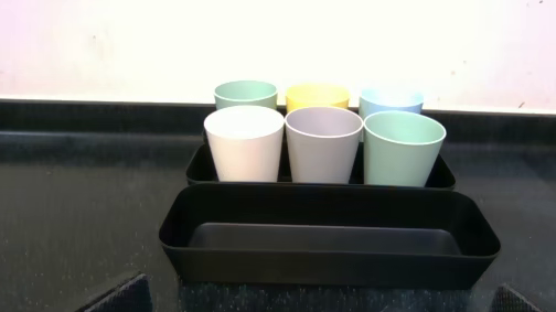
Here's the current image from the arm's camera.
what's the camera-frame offset from the white cup @ (244,127) to the yellow cup @ (307,95) (left/right, up/down, forward/back)?
a: right 6.5 cm / up 5.8 cm / forward 9.6 cm
b: left 6.5 cm / up 5.8 cm / forward 9.6 cm
c: right 6.5 cm / down 5.8 cm / forward 9.6 cm
d: left 6.5 cm / down 5.8 cm / forward 9.6 cm
=> a
For the white cup @ (244,127) to reach the black tray @ (250,233), which vertical direction in the image does it need to move?
a: up
b: down
=> b
Is the width of the white cup @ (244,127) larger than 2.8 cm?
a: Yes
b: No
=> a
